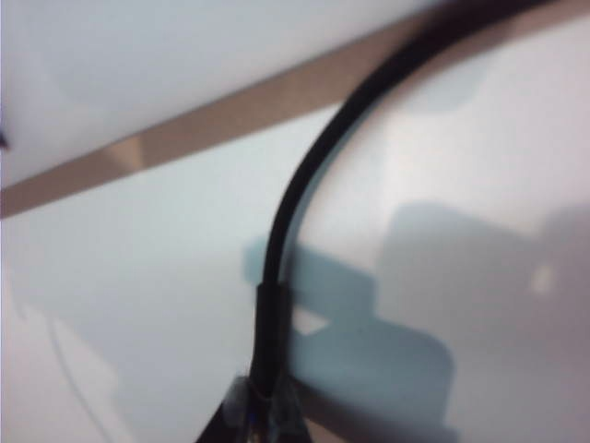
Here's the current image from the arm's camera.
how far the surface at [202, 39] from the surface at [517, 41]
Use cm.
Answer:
4.6 centimetres
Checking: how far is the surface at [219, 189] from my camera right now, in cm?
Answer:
8.9 centimetres
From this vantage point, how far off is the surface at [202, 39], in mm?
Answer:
66 millimetres
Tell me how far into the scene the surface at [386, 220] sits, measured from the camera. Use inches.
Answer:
3.0 inches
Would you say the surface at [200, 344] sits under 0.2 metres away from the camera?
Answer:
Yes
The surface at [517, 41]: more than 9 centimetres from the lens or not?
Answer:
No
